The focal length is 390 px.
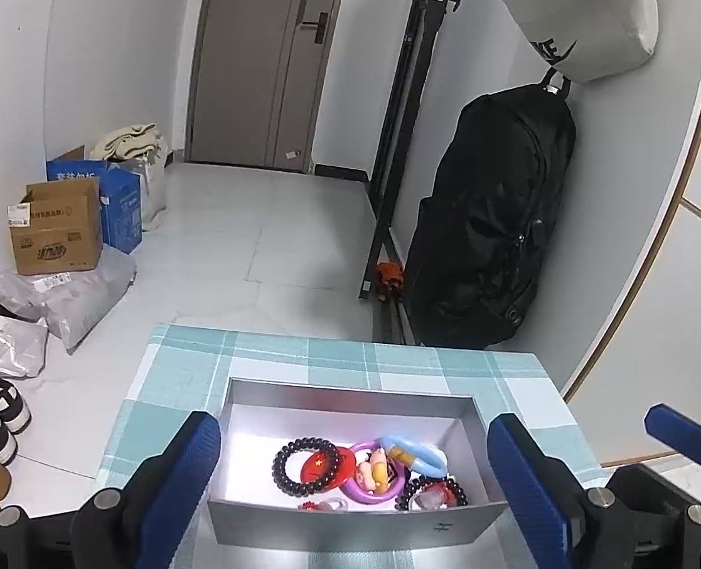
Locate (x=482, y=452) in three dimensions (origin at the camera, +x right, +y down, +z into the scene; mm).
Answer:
(94, 116, 242)

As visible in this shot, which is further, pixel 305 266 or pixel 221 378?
pixel 305 266

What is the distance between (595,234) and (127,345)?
103.9 centimetres

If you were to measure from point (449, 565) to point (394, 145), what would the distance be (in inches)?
77.72

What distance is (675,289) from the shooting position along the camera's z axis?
15.90 inches

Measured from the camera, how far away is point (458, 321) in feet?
1.929

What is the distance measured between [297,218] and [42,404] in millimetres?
1365

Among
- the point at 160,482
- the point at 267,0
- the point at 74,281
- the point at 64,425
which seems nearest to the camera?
the point at 160,482

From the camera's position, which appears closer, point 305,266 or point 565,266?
point 565,266

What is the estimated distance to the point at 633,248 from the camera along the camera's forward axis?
1.252 feet

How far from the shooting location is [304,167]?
8.105 feet

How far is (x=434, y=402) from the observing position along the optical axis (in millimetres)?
274

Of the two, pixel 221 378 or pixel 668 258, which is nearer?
pixel 221 378

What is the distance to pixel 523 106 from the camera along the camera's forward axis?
47.9cm

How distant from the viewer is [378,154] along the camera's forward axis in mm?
2233

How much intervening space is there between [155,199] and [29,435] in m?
1.101

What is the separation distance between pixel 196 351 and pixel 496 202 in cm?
41.3

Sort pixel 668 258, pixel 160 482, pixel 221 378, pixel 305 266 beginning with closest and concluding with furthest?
pixel 160 482, pixel 221 378, pixel 668 258, pixel 305 266

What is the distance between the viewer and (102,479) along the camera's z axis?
207 mm

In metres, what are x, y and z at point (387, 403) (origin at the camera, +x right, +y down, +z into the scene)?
(0.027, 0.086, 0.270)

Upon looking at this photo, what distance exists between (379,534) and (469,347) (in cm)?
44.6

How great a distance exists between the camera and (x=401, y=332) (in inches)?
44.28

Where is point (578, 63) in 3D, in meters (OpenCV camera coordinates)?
(0.304, -0.309, 0.394)
